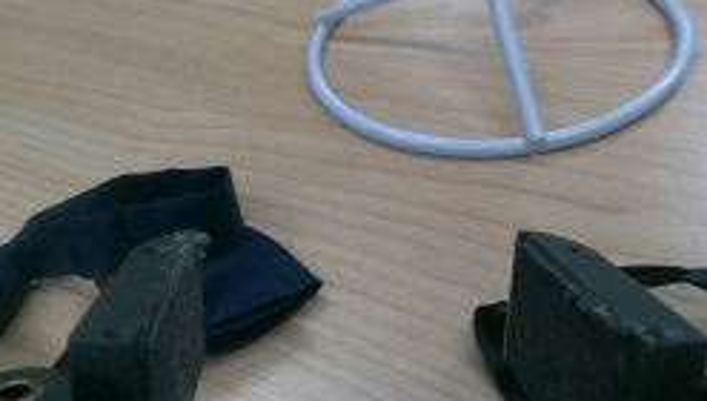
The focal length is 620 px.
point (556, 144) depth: 19.5 cm
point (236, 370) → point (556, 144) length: 11.6 cm
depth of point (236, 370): 15.4 cm
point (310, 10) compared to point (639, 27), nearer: point (639, 27)
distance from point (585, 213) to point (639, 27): 9.7 cm
